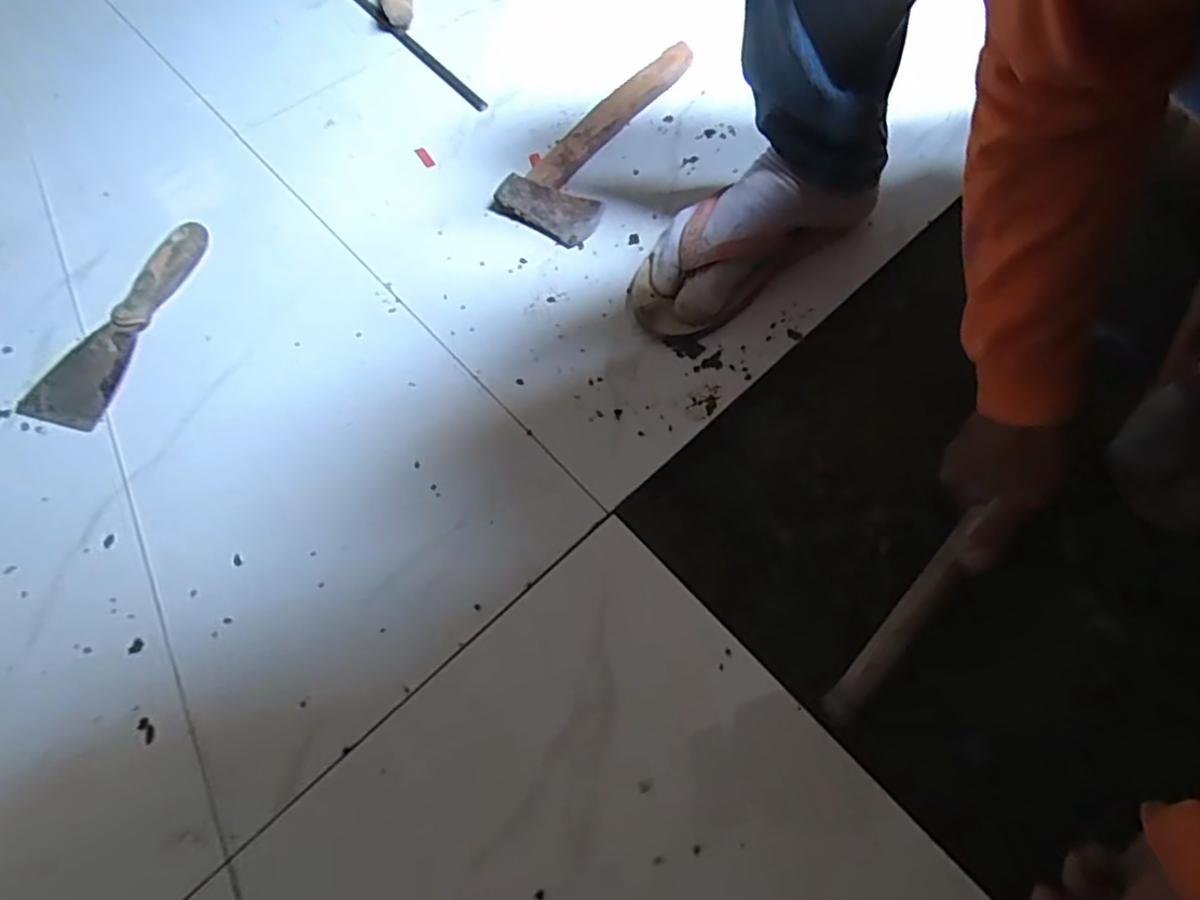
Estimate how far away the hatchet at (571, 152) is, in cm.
68.7
